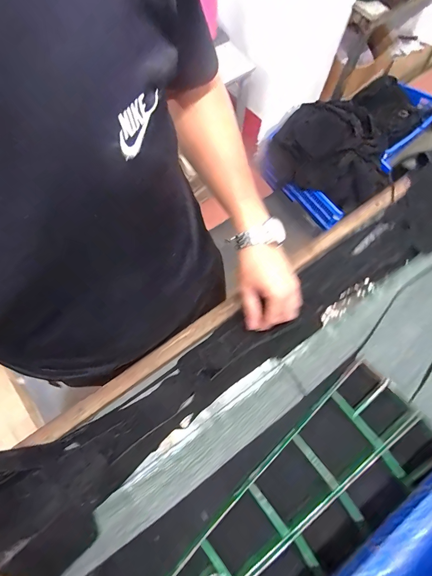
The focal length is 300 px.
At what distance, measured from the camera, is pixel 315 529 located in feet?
1.514

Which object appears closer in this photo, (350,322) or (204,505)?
(204,505)

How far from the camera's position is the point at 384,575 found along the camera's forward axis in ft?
1.002

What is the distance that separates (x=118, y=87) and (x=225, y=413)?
1.438 feet

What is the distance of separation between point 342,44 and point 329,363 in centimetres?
186.8

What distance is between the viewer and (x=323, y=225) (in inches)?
63.34

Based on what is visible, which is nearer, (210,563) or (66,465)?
(210,563)

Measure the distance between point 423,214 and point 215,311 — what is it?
1.498ft

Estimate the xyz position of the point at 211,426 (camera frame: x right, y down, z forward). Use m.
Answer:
(-0.007, 0.213, 0.468)

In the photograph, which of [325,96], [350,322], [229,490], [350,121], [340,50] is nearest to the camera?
[229,490]

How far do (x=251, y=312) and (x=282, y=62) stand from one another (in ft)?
5.065

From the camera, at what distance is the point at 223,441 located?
45.7cm

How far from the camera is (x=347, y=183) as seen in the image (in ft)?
4.779

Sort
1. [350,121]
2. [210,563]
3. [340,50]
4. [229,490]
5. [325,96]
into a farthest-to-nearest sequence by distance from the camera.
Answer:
1. [325,96]
2. [340,50]
3. [350,121]
4. [229,490]
5. [210,563]

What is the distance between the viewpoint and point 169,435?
0.471m

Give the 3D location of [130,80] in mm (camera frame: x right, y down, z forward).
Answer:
(-51, -125, 185)

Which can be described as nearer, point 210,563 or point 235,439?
point 210,563

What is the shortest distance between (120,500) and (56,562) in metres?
0.097

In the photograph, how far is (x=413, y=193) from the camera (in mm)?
616

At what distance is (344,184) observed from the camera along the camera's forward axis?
4.803ft

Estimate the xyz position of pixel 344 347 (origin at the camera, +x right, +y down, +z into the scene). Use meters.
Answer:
(0.209, 0.097, 0.491)

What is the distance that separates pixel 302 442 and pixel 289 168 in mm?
1454

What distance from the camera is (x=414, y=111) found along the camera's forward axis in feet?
5.646
